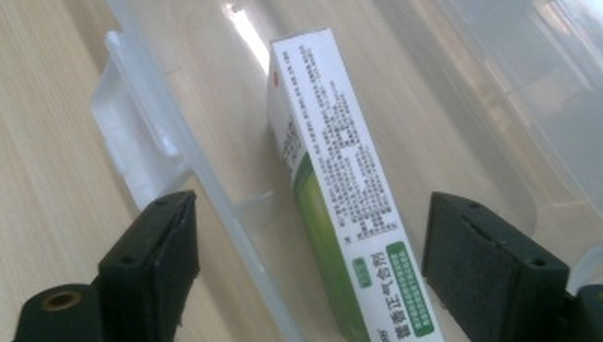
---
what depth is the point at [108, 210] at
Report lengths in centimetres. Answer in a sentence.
That's 24.4 cm.

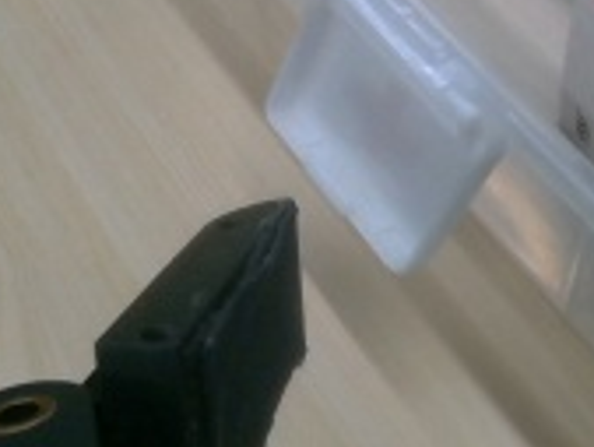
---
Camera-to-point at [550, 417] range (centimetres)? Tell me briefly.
Estimated at 22.7 cm.

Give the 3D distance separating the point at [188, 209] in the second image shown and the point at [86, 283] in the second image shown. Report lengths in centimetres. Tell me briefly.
Just about 4.1 cm.

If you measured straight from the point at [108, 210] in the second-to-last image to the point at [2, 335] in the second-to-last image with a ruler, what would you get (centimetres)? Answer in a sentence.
I'd say 9.3 cm.

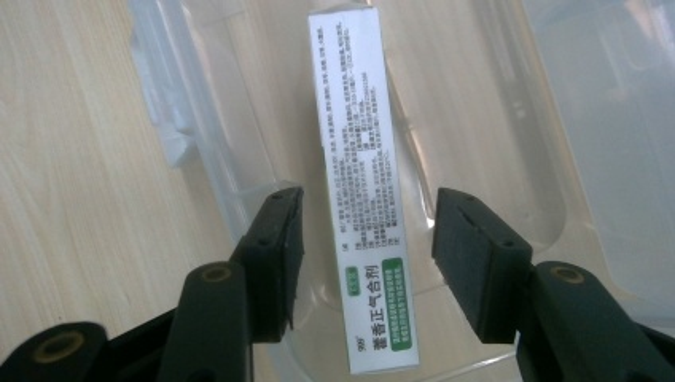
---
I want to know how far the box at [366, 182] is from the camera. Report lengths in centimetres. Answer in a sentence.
That's 13.1 cm.

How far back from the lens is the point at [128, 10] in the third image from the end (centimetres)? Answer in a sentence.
The point at [128, 10] in the third image from the end sits about 28.0 cm away.

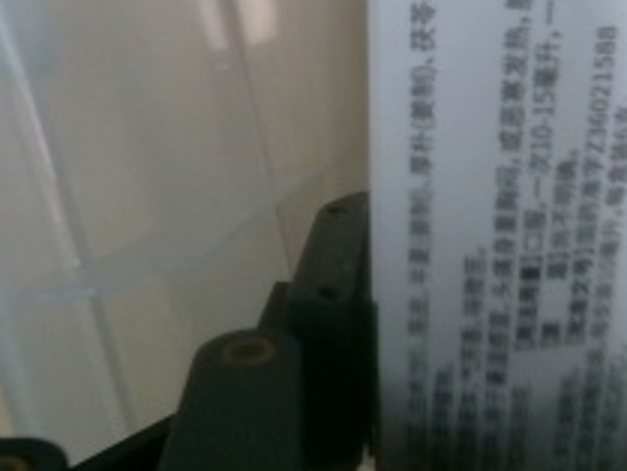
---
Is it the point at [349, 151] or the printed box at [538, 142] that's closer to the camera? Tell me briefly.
The printed box at [538, 142], by the look of it.

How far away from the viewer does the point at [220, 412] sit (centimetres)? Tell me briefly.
Around 6.4 cm.

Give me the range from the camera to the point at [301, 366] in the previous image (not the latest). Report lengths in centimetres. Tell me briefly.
13.0 cm or so.

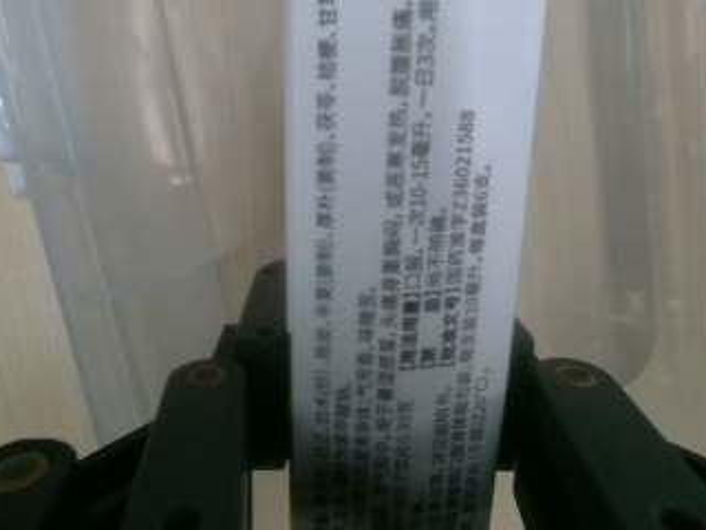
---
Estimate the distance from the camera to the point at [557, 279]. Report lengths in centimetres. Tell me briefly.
Around 20.7 cm.

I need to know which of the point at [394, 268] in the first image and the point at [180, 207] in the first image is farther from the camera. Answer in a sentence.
That would be the point at [394, 268] in the first image.

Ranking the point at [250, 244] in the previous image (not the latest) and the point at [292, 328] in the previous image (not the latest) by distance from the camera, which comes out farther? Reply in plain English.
Farther: the point at [250, 244] in the previous image (not the latest)

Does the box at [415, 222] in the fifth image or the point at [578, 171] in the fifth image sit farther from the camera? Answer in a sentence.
That would be the point at [578, 171] in the fifth image.

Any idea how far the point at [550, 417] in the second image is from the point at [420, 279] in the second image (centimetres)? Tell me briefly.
About 6.1 cm.

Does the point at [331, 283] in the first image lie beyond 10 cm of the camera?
Yes

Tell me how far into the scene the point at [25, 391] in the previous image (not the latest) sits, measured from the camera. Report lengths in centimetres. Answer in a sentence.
It's 20.8 cm away.

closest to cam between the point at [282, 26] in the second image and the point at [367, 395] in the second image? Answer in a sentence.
The point at [367, 395] in the second image is closest.

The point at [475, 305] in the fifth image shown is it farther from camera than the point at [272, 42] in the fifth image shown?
No

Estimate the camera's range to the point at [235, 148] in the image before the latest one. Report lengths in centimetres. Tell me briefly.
Somewhere near 17.7 cm.

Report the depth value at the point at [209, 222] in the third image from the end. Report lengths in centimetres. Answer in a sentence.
The depth is 23.0 cm.

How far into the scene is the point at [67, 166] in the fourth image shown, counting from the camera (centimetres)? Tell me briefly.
Maybe 18.7 cm.

